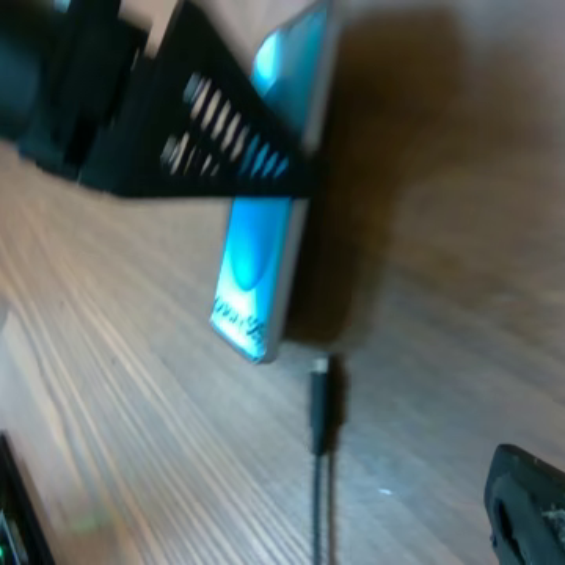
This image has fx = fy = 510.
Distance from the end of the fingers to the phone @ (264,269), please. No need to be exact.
~0.12 m
